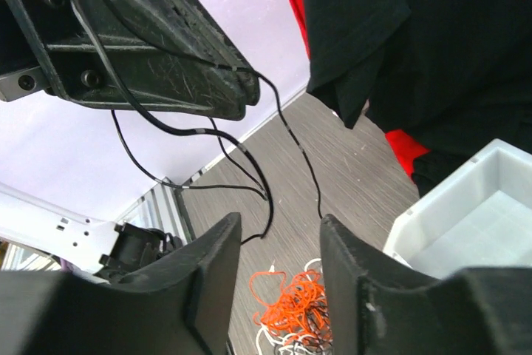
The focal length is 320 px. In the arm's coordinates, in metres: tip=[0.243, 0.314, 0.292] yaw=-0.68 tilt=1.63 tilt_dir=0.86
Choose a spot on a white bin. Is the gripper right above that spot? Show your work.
White bin: at (509, 214)
Spot straight below the gripper: below the image
Gap right in the image ≈ 0.158 m
Gap up in the image ≈ 0.133 m
Image right, in the arm's axes = (cos(yaw), sin(yaw)) = (cos(-0.68), sin(-0.68)) = (0.778, -0.629)
Image up, in the arm's axes = (-sin(yaw), cos(yaw)) = (0.629, 0.778)
Move = gap right * image right + gap up * image up = 0.158 * (0.778, -0.629) + 0.133 * (0.629, 0.778) = (0.207, 0.004) m
Target = tip + move = (0.243, 0.314) + (0.207, 0.004) = (0.450, 0.318) m
Distance to move = sqrt(0.207^2 + 0.004^2) = 0.207 m
Lined up (within 0.02 m)? 0.207 >= 0.02, so no
